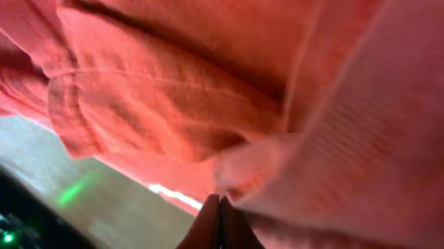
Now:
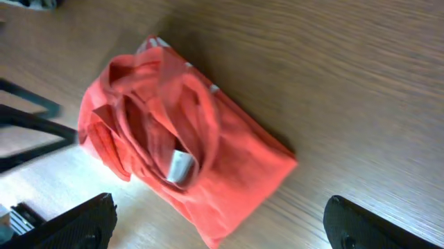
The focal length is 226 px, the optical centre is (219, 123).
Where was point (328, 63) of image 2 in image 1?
out of view
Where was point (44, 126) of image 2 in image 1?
moved
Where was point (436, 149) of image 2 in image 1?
out of view
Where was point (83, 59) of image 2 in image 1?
out of view
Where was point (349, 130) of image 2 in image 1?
out of view
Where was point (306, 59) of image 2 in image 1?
out of view
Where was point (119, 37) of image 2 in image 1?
out of view
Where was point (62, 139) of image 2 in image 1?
moved
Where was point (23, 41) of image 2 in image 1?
out of view
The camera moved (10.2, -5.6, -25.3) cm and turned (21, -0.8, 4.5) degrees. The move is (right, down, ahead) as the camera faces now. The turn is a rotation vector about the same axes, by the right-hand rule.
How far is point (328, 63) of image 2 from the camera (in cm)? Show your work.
Same point in image 1: out of view, so can't triangulate
Depth by eye ≈ 22.1 cm
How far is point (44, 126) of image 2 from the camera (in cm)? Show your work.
Same point in image 1: it moved, so can't triangulate
Depth by eye ≈ 19.4 cm
